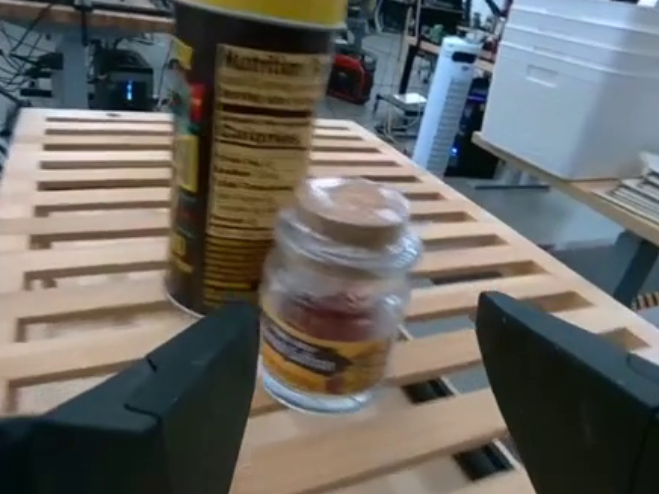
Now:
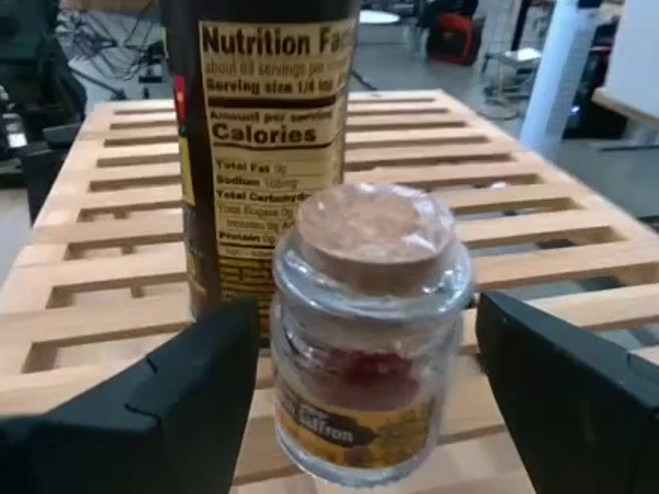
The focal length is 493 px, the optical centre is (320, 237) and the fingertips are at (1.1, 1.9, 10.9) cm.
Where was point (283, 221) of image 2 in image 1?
[265, 206]
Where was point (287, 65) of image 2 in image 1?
[283, 84]
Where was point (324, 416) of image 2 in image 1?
[310, 349]
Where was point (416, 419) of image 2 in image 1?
[380, 351]
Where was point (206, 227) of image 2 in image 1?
[198, 211]
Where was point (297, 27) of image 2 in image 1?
[292, 56]
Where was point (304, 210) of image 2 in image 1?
[302, 189]
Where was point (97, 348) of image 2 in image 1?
[81, 322]
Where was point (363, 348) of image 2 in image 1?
[345, 291]
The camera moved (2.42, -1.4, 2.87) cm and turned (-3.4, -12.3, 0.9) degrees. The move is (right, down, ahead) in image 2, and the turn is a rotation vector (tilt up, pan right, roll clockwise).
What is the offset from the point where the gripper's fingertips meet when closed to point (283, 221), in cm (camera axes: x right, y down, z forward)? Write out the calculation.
Same point in image 1: (265, 206)
Lens distortion: small
Without the rotation = (265, 206) rotated by (3.4, 12.3, -0.9) degrees = (371, 176)
Disparity in x = 371 - 283 = 88 px
Pixels from centre = 371 - 320 = 51 px
Depth = (focal length * move right - pixels from centre * move ahead) / disparity = (493 * 2.42 - 51 * 2.87) / 88 = (1193.06 - 146.37) / 88 = 1046.69 / 88 = 11.9 cm
Right of the camera = (x - centre x) * depth / focal length = (283 - 320) * 11.9 / 493 = -0.9 cm
Down from the camera = (y - centre y) * depth / focal length = (221 - 237) * 11.9 / 493 = -0.4 cm
Offset = (right, down, depth) - fingertips = (-0.9, -0.4, 11.9) - (1.1, 1.9, 10.9) = (-2.0, -2.3, 1.0) cm
Between the fingers? no
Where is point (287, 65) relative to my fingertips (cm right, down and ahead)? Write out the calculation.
Same point in image 1: (283, 84)
Lens distortion: small
Without the rotation = (283, 84) rotated by (3.4, 12.3, -0.9) degrees = (387, 50)
Disparity in x = 387 - 287 = 100 px
Pixels from centre = 387 - 320 = 67 px
Depth = (focal length * move right - pixels from centre * move ahead) / disparity = (493 * 2.42 - 67 * 2.87) / 100 = (1193.06 - 192.29) / 100 = 1000.77 / 100 = 10.0 cm
Right of the camera = (x - centre x) * depth / focal length = (287 - 320) * 10.0 / 493 = -0.7 cm
Down from the camera = (y - centre y) * depth / focal length = (65 - 237) * 10.0 / 493 = -3.5 cm
Offset = (right, down, depth) - fingertips = (-0.7, -3.5, 10.0) - (1.1, 1.9, 10.9) = (-1.8, -5.4, -0.9) cm
Between the fingers? no
